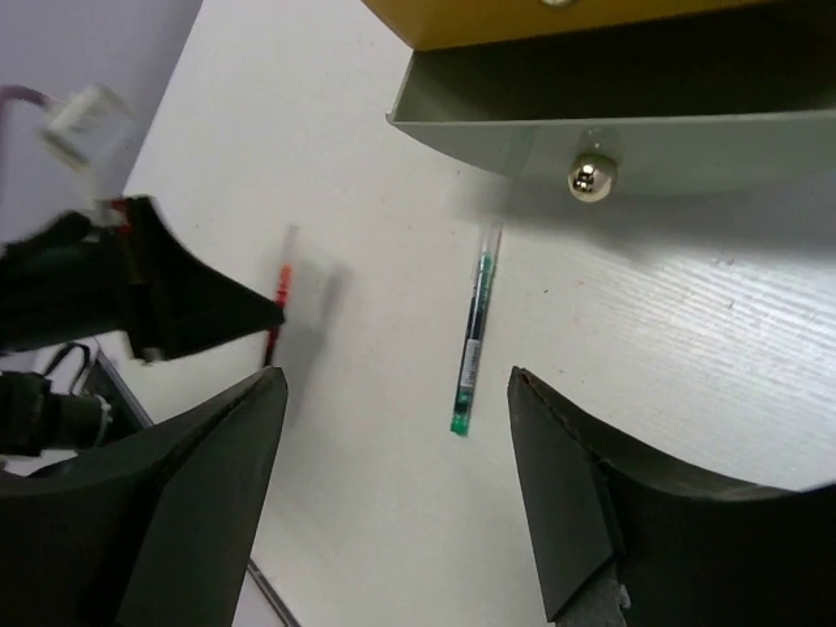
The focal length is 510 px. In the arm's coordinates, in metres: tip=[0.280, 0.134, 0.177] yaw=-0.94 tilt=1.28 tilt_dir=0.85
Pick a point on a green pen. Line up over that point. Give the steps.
Green pen: pixel (491, 234)
Going straight down, the gripper lands at: (585, 430)
Error right in the picture ≈ -0.048 m
Error up in the picture ≈ 0.131 m
Picture right, in the arm's axes = (cos(yaw), sin(yaw)) = (cos(-0.94), sin(-0.94)) = (0.590, -0.808)
Picture up, in the arm's axes = (-sin(yaw), cos(yaw)) = (0.808, 0.590)
Move = error right × picture right + error up × picture up = -0.048 × (0.590, -0.808) + 0.131 × (0.808, 0.590) = (0.078, 0.116) m
Target = tip + move = (0.280, 0.134) + (0.078, 0.116) = (0.358, 0.250) m
Distance to move = √(0.078² + 0.116²) = 0.140 m
Lined up to begin with (within 0.02 m)? 0.140 ≥ 0.02, so no
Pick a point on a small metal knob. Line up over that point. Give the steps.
Small metal knob: pixel (593, 175)
Going straight down, the gripper lands at: (585, 430)
Error right in the picture ≈ 0.038 m
Error up in the picture ≈ 0.107 m
Picture right, in the arm's axes = (cos(yaw), sin(yaw)) = (cos(-0.94), sin(-0.94)) = (0.590, -0.808)
Picture up, in the arm's axes = (-sin(yaw), cos(yaw)) = (0.808, 0.590)
Move = error right × picture right + error up × picture up = 0.038 × (0.590, -0.808) + 0.107 × (0.808, 0.590) = (0.109, 0.032) m
Target = tip + move = (0.280, 0.134) + (0.109, 0.032) = (0.389, 0.166) m
Distance to move = √(0.109² + 0.032²) = 0.114 m
Lined up to begin with (within 0.02 m)? 0.114 ≥ 0.02, so no
